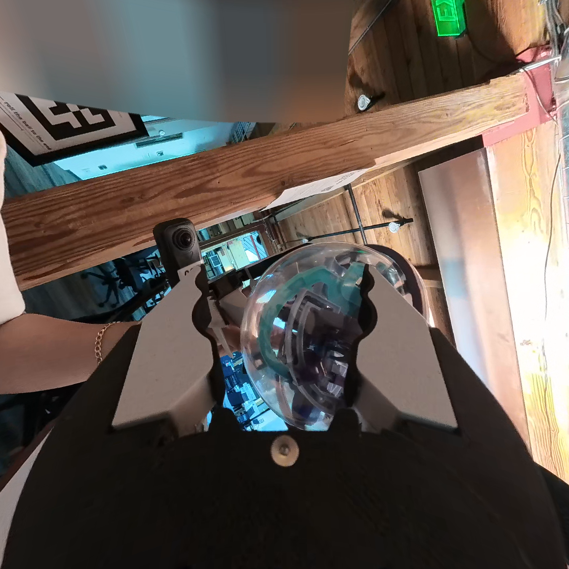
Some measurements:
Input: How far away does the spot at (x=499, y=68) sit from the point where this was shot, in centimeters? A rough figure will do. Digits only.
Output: 120
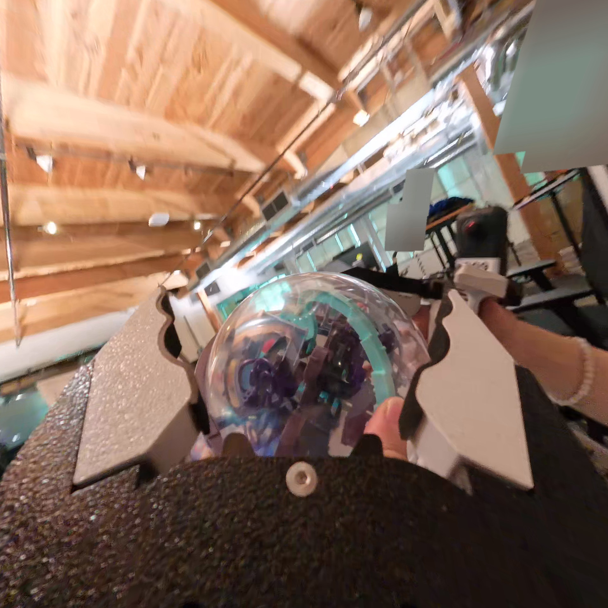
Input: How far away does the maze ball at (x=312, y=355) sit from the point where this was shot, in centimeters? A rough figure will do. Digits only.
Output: 15
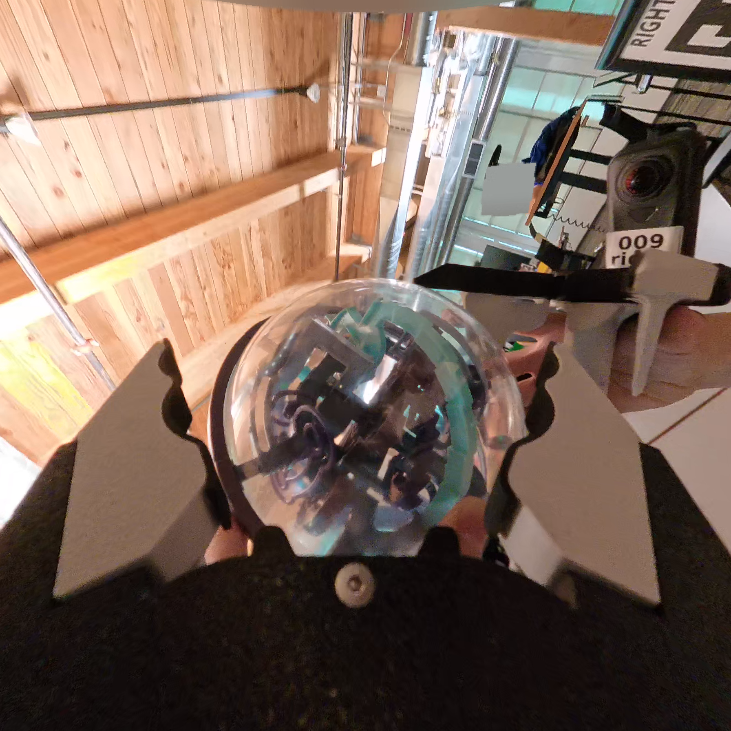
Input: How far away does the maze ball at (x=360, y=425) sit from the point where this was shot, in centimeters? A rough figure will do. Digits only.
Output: 12
